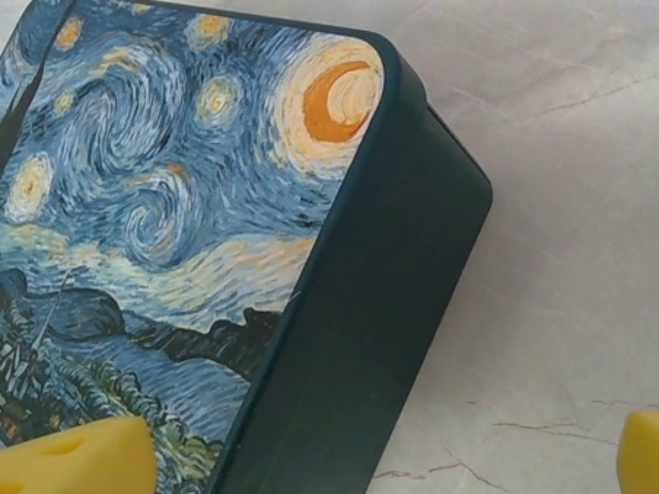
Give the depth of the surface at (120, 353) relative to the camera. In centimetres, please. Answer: approx. 14.1 cm
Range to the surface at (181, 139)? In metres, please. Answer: approx. 0.150 m
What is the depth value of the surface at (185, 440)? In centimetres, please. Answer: approx. 12.4 cm
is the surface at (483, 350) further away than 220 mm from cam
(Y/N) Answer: N
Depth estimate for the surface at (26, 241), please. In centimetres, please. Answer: approx. 17.5 cm
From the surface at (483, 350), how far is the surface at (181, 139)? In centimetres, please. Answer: approx. 10.4 cm
